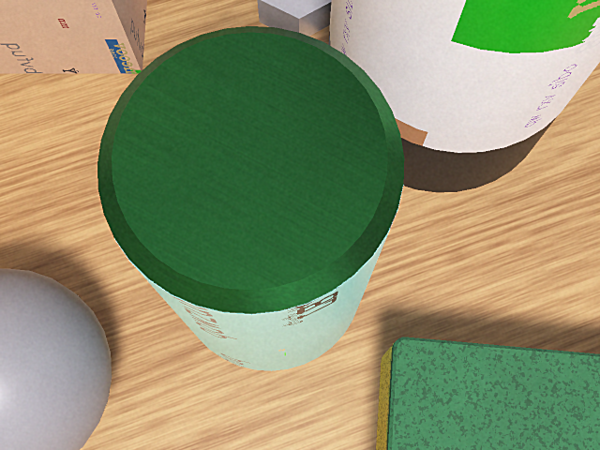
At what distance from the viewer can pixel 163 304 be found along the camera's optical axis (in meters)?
0.272

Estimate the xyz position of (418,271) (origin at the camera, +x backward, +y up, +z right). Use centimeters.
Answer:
(-27.6, -1.7, 4.3)

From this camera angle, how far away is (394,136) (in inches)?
6.35

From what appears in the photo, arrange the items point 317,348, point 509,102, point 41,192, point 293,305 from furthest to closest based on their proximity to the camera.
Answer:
point 41,192, point 317,348, point 509,102, point 293,305

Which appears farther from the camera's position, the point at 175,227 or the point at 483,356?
the point at 483,356

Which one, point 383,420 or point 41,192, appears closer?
point 383,420

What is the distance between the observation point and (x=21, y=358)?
204 millimetres

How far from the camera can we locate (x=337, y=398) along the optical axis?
26.2 centimetres

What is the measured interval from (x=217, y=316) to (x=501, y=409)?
4.18 inches

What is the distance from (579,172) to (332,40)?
111mm

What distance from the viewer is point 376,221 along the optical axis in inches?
6.08

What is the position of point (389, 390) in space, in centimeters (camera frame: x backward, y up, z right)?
(-23.2, -5.1, 2.8)

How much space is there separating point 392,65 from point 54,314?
12.0cm

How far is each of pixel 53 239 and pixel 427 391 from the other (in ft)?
0.484

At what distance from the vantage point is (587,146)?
290 millimetres

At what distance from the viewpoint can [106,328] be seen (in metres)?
0.269

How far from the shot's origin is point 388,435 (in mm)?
222
